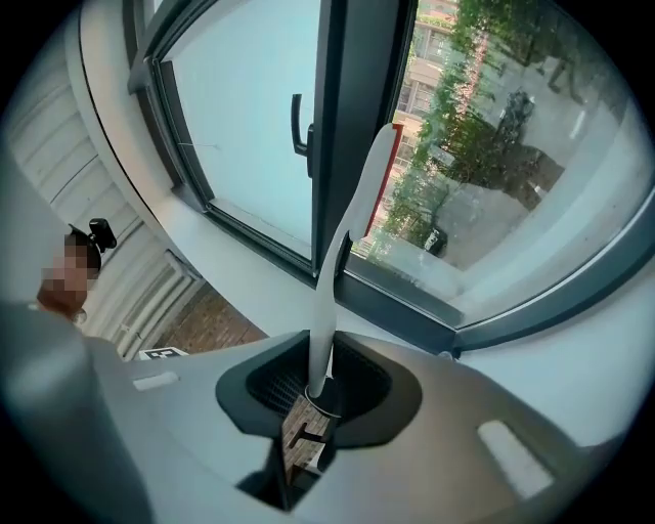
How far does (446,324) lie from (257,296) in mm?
826

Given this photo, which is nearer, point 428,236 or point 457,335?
point 428,236

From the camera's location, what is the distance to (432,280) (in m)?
0.470

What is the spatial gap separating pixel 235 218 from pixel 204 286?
169.4cm

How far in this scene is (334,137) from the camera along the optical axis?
0.217m

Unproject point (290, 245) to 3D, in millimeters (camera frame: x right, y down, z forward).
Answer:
(-160, -66, 638)

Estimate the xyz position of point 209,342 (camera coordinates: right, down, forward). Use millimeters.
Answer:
(-1376, 947, 1410)

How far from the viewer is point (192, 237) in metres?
0.717

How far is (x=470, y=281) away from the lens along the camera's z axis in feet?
1.249

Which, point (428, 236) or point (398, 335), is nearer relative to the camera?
point (428, 236)

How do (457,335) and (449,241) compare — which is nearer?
(449,241)

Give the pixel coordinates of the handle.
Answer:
[331,296]

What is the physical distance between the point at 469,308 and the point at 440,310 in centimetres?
11.7

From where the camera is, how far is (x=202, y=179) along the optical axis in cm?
66.3

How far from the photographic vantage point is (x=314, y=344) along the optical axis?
9.6 cm

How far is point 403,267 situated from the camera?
503 millimetres

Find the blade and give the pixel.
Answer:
(376, 184)

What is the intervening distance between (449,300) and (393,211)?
0.404m

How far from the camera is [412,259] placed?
457mm
